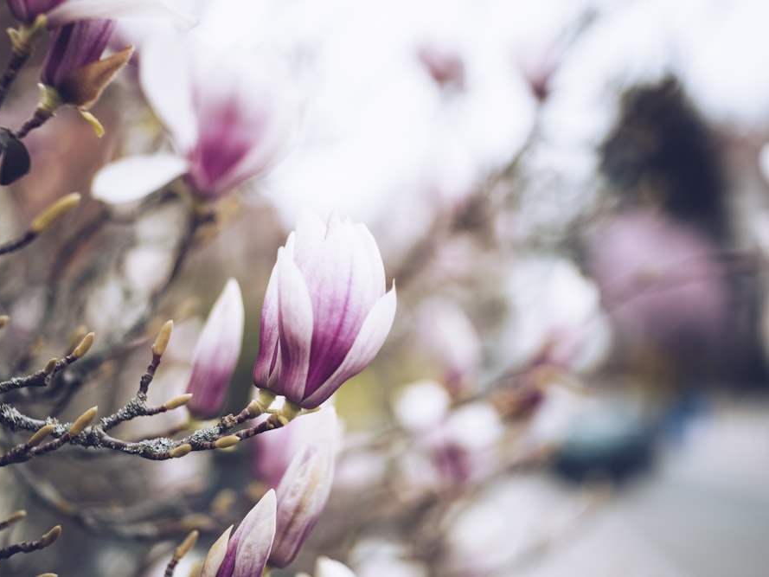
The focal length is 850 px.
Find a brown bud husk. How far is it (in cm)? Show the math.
Position in the image: (92, 80)
Edges: (63, 101), (131, 49)
Span in pixels = √((131 - 63)² + (101 - 49)²) = 86 px
Physical span ≈ 3.2 cm
Distance from the camera = focal length · physical span / span in pixels = 850 · 3.2 / 86 = 31.6 cm
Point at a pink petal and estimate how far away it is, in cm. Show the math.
Position in the image: (360, 349)
Edges: (313, 407), (395, 289)
Span in pixels = √((395 - 313)² + (407 - 289)²) = 144 px
Physical span ≈ 5.3 cm
Distance from the camera = focal length · physical span / span in pixels = 850 · 5.3 / 144 = 31.3 cm
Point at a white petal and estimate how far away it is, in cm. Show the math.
Position in the image: (292, 328)
Edges: (282, 248), (296, 400)
Span in pixels = √((296 - 282)² + (400 - 248)²) = 153 px
Physical span ≈ 5.5 cm
Distance from the camera = focal length · physical span / span in pixels = 850 · 5.5 / 153 = 30.6 cm
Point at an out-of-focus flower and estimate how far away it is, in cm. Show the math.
Position in the image: (204, 121)
Edges: (99, 197), (278, 71)
Span in pixels = √((278 - 99)² + (197 - 71)²) = 219 px
Physical span ≈ 10.4 cm
Distance from the camera = focal length · physical span / span in pixels = 850 · 10.4 / 219 = 40.4 cm
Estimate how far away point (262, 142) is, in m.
0.41
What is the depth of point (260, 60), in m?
0.40
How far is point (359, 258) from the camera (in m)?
0.31
